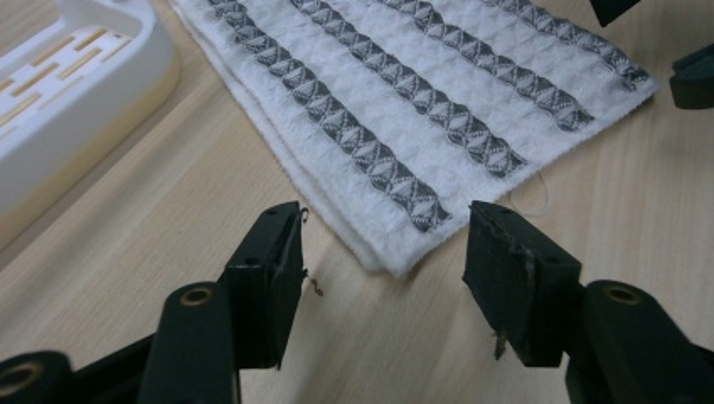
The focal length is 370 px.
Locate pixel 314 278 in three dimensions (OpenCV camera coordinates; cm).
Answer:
(-1.4, 2.4, 11.7)

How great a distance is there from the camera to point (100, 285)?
118 mm

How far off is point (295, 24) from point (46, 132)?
11.2 cm

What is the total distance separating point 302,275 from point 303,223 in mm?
21

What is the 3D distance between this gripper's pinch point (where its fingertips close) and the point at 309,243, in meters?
0.028

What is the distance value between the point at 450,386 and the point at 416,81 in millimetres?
116

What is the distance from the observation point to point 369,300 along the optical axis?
113 millimetres

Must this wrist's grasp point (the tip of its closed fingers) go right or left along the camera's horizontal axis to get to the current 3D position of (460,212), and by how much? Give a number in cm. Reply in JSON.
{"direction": "right", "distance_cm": 2.6}

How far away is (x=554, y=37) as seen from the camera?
0.162 meters

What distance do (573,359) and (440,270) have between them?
2.05 inches

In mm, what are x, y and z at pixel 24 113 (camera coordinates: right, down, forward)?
(-130, -35, 141)

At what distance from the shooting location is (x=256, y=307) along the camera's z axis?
6.9 cm

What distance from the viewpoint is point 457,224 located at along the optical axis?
0.123 m

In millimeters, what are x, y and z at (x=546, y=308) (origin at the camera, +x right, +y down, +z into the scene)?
(35, 20, 67)

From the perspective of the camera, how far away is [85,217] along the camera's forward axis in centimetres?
13.1

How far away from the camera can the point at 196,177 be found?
0.138m

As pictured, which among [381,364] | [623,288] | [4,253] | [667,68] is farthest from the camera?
[667,68]

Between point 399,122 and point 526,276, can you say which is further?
point 399,122

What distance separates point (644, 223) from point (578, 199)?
2.2 centimetres

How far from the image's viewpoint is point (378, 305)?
11.2cm

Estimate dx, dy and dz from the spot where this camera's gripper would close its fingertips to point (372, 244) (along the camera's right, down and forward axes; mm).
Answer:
(-4, 7, 7)

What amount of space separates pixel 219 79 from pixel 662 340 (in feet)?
0.559

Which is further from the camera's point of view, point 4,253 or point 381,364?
point 4,253

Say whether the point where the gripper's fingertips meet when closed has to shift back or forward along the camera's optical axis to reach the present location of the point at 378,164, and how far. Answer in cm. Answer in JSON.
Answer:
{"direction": "forward", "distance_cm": 2.2}

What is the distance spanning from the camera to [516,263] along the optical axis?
0.072m

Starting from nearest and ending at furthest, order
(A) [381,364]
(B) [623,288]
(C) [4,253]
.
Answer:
(B) [623,288] → (A) [381,364] → (C) [4,253]
